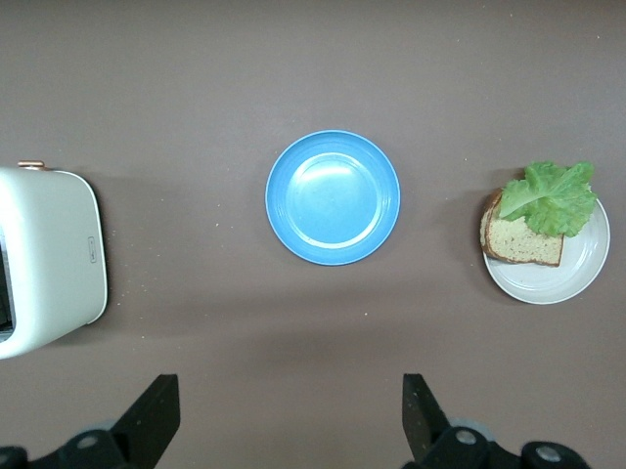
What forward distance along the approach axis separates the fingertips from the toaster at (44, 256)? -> 27.7 centimetres.
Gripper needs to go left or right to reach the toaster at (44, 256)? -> Left.
